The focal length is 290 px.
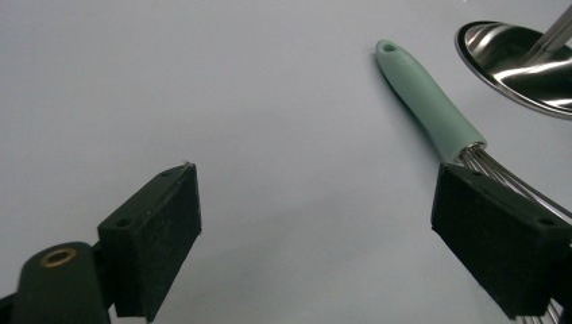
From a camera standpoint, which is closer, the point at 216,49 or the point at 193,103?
the point at 193,103

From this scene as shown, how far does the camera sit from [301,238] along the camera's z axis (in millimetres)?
151

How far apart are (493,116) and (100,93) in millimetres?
287

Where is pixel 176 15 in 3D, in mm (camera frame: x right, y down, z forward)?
(-94, -125, 249)

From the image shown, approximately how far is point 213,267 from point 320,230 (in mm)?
56

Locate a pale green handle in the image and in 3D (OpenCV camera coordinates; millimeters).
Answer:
(425, 101), at (93, -40, 195)

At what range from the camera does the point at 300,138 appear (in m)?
0.189

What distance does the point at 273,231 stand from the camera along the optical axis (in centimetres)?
15.0

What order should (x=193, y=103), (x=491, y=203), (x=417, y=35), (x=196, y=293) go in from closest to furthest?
(x=491, y=203), (x=196, y=293), (x=193, y=103), (x=417, y=35)

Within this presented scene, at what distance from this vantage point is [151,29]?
23.4 centimetres

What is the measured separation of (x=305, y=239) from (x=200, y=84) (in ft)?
0.425

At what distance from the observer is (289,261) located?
143 millimetres

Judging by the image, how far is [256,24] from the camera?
258 millimetres

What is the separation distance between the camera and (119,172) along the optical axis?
0.157m

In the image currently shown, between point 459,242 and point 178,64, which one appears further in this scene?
point 178,64

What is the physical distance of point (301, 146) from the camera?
7.29 inches

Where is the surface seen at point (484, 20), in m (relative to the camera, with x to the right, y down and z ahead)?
(0.219, -0.156, 0.320)

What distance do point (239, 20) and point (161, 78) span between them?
0.098 meters
